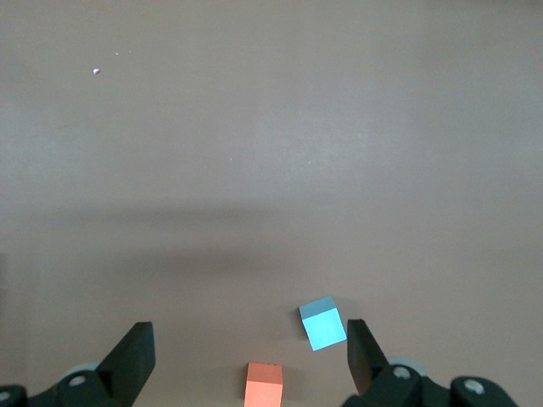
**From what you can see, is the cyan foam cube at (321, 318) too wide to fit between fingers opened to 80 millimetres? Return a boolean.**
false

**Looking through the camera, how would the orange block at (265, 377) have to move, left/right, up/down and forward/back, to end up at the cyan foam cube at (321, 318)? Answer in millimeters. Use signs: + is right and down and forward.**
94, -113, -25

